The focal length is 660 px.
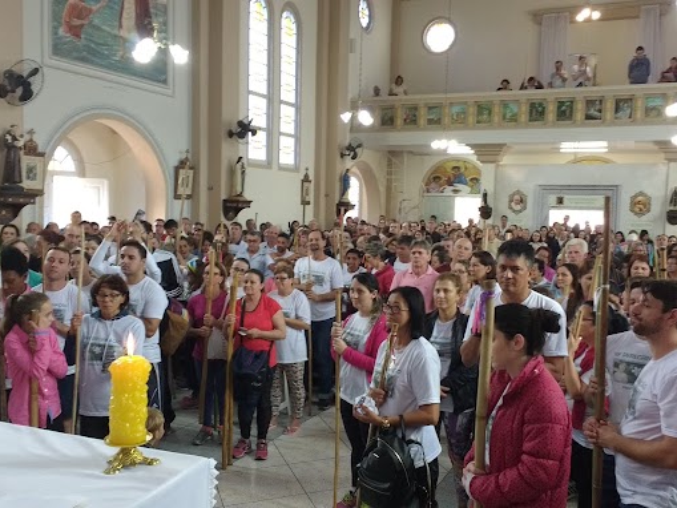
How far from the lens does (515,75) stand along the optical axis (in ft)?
70.8

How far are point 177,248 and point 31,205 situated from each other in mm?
4575

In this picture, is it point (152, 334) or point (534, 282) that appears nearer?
point (152, 334)

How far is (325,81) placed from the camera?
18.9 metres

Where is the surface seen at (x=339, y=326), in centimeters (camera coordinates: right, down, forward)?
(1, 45, 406)

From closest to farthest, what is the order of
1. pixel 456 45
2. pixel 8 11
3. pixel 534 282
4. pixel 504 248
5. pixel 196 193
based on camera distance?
pixel 504 248
pixel 534 282
pixel 8 11
pixel 196 193
pixel 456 45

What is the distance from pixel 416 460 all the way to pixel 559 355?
93 cm

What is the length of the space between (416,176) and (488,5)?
6175 millimetres

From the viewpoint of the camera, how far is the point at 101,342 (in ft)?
13.9

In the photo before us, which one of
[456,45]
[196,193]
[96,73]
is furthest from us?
[456,45]

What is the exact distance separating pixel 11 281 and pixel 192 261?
10.4 ft

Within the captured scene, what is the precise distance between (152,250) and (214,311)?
2.77 metres

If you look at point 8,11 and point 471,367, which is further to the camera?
point 8,11

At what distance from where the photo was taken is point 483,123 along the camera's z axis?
1861 cm

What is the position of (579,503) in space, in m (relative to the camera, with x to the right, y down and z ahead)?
(1.38, 1.43, 3.73)

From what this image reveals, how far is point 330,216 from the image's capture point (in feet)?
62.7

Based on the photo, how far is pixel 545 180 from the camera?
20967 mm

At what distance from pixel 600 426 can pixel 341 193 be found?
55.1ft

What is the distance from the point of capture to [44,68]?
1137 centimetres

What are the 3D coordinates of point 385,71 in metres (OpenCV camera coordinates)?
(1.60, -6.27, 22.58)

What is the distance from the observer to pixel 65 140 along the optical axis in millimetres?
15783

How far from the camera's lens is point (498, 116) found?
60.3ft

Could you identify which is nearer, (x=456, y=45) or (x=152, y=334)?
(x=152, y=334)
